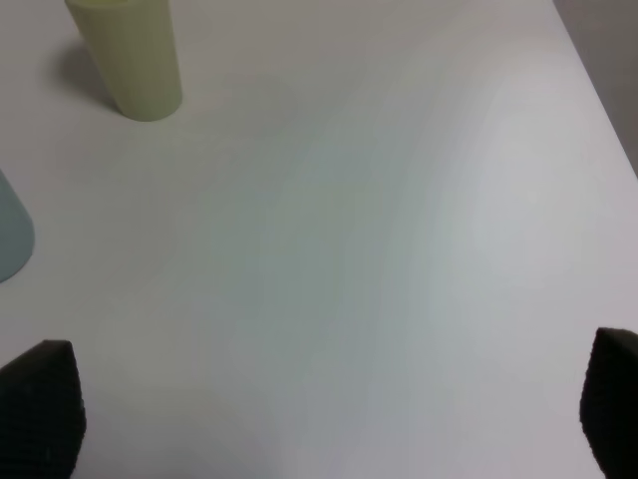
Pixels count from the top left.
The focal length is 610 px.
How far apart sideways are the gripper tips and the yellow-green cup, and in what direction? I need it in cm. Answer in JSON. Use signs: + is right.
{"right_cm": -12.3}

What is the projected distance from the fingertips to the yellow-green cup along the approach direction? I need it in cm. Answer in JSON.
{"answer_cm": 34.3}

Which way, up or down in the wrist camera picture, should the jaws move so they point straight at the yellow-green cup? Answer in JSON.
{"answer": "up"}

